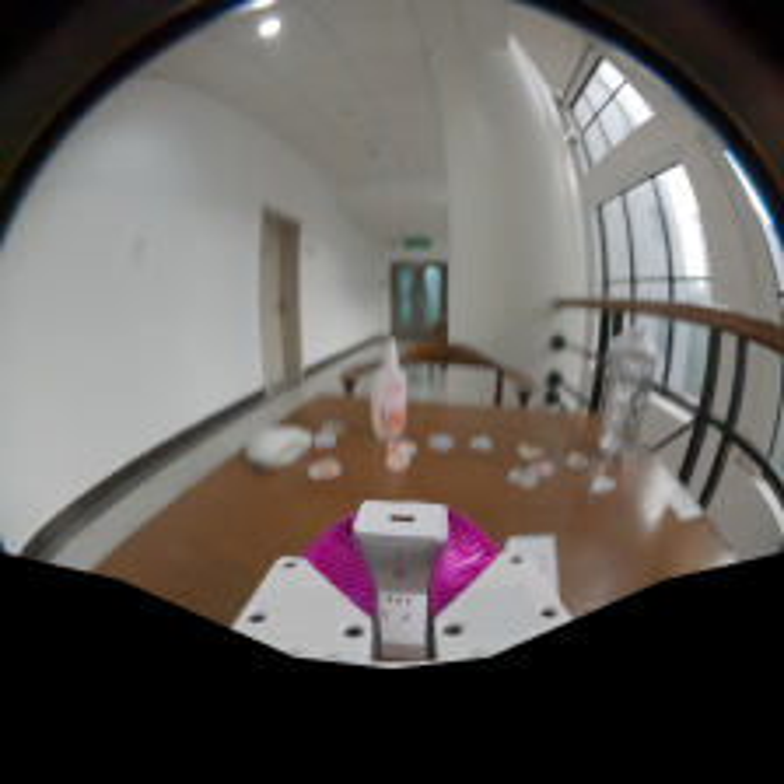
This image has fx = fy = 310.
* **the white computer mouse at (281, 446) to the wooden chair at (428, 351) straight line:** 34 inches.
